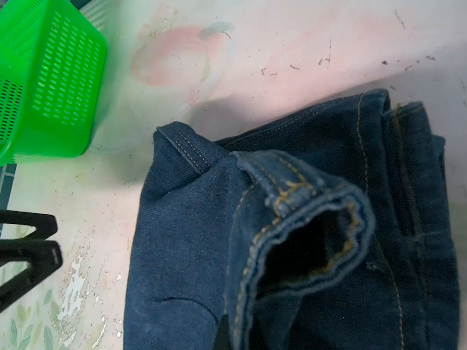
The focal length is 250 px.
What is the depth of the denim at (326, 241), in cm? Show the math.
Real span ≈ 20.5 cm
Edge pixels: (133, 241), (451, 241)
Span in the image = 451 - 133 = 318 px
Distance from the camera = focal length × real span / span in the image = 250 × 20.5 / 318 = 16.1 cm
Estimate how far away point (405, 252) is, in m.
0.13
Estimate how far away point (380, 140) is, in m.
0.14
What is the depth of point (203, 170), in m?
0.18
